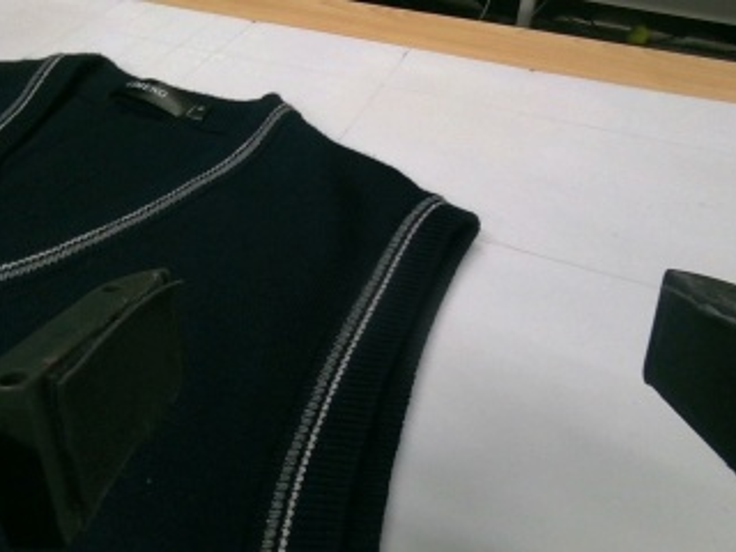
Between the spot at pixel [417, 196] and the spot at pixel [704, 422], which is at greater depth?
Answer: The spot at pixel [417, 196]
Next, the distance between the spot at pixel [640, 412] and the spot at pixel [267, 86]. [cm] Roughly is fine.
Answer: 26 cm
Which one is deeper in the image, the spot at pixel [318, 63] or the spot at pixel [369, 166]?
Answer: The spot at pixel [318, 63]
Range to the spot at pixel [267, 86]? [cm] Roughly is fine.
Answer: 30 cm
